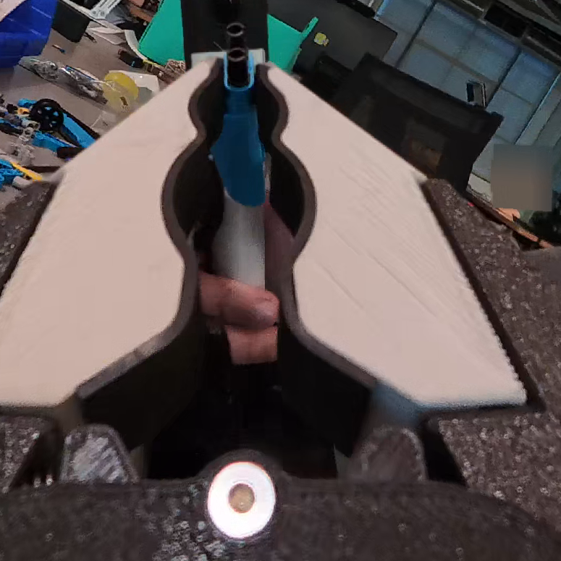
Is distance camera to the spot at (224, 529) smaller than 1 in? no
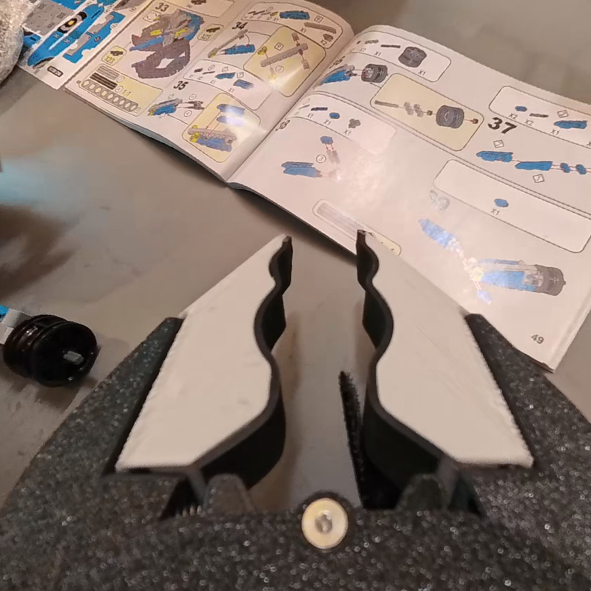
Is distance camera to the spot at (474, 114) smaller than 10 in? yes
